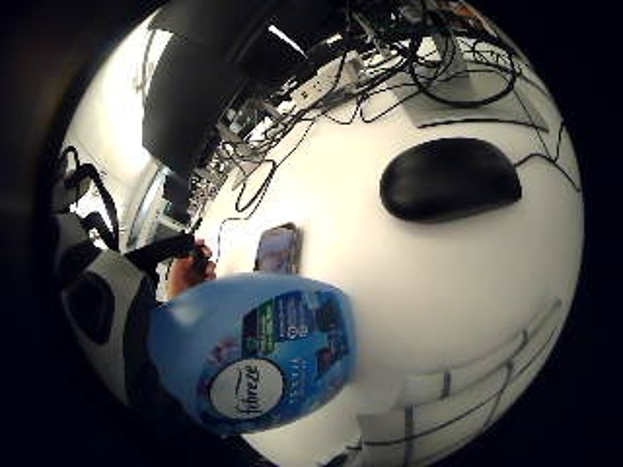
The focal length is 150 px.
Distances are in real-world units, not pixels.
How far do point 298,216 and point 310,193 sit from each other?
0.104 ft

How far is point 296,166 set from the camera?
22.4 centimetres

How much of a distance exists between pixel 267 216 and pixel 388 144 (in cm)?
18.4

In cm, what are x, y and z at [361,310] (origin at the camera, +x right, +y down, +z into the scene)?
(3.1, 5.8, 8.9)

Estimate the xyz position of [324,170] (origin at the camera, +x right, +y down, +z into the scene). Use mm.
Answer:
(10, -68, 176)

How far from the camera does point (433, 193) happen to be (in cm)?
6.8

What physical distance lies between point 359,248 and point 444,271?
62mm

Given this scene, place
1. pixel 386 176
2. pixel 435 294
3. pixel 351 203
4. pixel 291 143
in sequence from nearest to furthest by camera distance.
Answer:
1. pixel 435 294
2. pixel 386 176
3. pixel 351 203
4. pixel 291 143

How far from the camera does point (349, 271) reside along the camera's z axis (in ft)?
0.351

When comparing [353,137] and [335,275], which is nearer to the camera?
[335,275]

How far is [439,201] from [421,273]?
44 millimetres

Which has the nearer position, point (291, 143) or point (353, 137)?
point (353, 137)

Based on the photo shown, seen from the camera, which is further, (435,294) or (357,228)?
(357,228)

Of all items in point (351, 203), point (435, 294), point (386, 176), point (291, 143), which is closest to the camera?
point (435, 294)

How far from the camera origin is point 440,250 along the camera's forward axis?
0.072m

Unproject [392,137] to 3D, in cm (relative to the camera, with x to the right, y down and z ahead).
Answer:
(8.0, -9.2, 12.8)

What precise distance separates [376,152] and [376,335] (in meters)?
0.158

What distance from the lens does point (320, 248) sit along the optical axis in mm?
134

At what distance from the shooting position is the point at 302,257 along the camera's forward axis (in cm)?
14.1

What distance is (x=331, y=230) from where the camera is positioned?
13.3 centimetres

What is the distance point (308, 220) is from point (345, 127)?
0.151 meters

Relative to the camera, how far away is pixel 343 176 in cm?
15.2

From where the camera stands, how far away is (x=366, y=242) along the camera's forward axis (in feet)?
0.354
